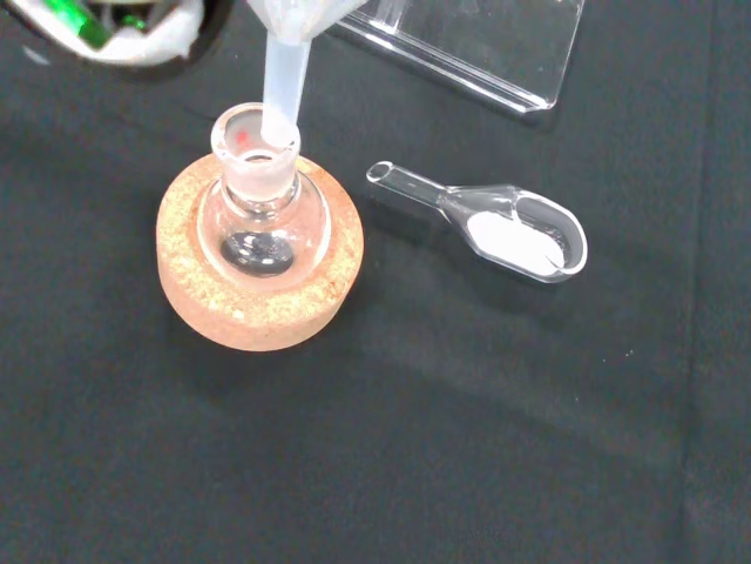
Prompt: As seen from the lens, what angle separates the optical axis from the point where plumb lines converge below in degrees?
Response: 29

